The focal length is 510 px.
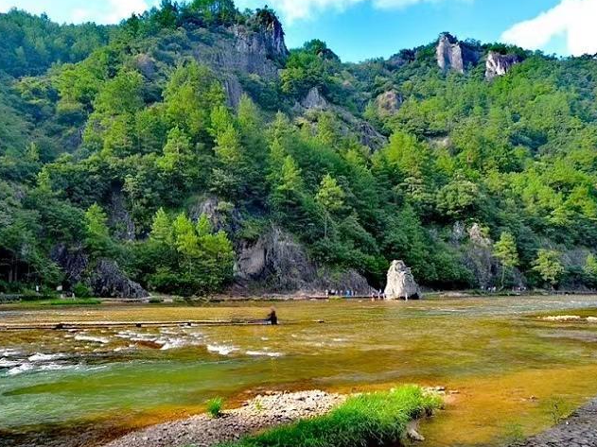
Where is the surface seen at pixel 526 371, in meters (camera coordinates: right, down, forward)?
(8.71, 5.67, 19.62)

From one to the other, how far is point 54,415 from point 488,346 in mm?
20995

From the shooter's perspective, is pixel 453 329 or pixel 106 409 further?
pixel 453 329

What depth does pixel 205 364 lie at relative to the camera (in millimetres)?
20947

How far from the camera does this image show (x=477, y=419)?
42.7 feet

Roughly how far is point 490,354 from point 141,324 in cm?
2309

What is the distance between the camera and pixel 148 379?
18.0 metres

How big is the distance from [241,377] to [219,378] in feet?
2.54

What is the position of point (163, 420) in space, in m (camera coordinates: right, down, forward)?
(-3.41, 4.97, 12.91)

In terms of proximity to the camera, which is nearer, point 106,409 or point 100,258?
point 106,409

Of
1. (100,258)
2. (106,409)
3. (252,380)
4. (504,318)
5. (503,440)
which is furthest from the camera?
(100,258)

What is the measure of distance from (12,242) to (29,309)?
1591 cm

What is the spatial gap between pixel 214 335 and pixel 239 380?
511 inches

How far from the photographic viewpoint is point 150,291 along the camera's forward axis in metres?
74.5

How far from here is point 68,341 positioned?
88.5 feet

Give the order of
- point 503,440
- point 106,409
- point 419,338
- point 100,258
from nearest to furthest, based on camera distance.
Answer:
point 503,440
point 106,409
point 419,338
point 100,258

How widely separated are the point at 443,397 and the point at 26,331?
26.0 m

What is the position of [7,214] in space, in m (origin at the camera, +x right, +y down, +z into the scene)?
(-37.74, -1.22, 65.90)

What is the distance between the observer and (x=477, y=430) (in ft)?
39.5

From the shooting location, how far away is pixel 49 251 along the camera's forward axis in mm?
71707

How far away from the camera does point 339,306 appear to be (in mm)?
61948

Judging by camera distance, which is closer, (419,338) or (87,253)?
(419,338)

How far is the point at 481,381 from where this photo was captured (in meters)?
17.8
